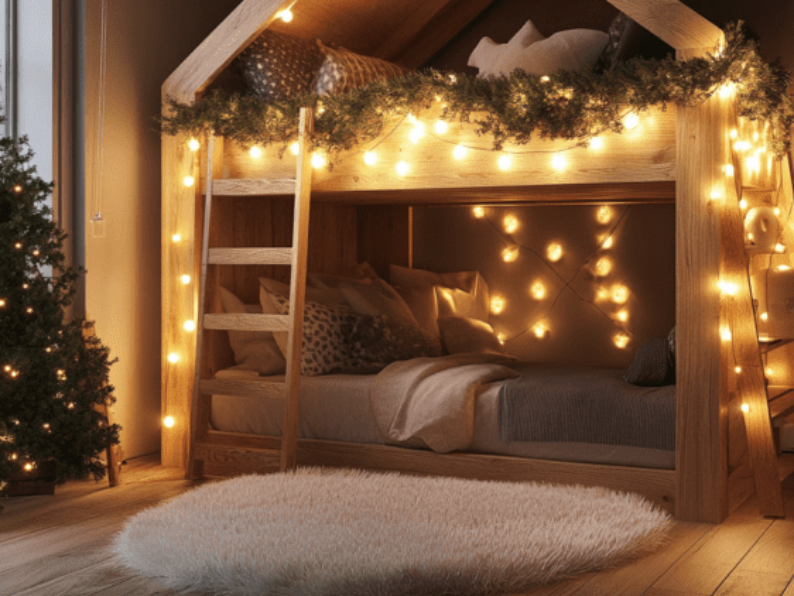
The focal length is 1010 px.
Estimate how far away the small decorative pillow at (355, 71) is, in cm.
383.6
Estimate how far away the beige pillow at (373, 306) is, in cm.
416.0
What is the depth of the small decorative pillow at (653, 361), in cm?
337.7
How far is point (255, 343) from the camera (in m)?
3.906
